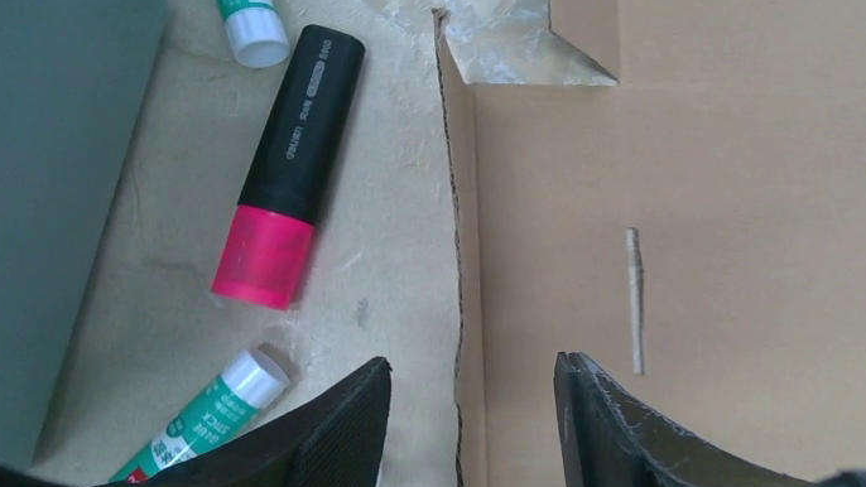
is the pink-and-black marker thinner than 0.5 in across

No

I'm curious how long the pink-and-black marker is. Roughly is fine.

4 in

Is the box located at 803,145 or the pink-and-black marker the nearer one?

The pink-and-black marker

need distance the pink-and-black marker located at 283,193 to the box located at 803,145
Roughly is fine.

9 in

